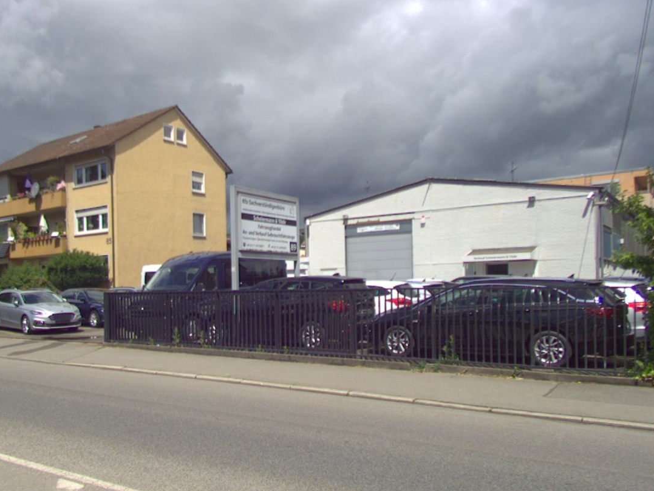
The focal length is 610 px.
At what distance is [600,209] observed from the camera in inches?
1140

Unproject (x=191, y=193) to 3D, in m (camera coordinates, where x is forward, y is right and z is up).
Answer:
(37.86, -8.60, 3.23)

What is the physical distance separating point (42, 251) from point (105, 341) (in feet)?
71.1

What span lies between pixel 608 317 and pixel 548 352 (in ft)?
4.54

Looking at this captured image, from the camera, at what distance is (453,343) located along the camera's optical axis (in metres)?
10.9

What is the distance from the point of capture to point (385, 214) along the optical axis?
33.9 metres

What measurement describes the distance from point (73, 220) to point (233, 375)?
2755cm

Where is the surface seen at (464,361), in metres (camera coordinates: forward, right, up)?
(10.33, 2.21, -1.86)

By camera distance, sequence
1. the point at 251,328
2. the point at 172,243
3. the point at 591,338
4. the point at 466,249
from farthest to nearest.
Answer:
1. the point at 172,243
2. the point at 466,249
3. the point at 251,328
4. the point at 591,338

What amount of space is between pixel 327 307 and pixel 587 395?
192 inches

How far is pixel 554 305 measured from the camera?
990 centimetres

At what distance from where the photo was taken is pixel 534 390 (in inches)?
349

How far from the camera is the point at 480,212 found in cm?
3147

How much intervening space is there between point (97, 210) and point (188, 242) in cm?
619

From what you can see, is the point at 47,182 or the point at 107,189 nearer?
the point at 107,189

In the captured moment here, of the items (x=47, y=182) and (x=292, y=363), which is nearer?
(x=292, y=363)

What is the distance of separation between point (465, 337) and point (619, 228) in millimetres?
26517

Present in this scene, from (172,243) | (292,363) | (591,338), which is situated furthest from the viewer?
(172,243)

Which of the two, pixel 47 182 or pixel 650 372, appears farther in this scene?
pixel 47 182

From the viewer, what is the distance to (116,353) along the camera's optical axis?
44.7 feet

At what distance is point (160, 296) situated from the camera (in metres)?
14.2

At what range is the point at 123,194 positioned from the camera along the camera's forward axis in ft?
108

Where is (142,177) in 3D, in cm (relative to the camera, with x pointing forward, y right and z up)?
(3423, -1070, 388)
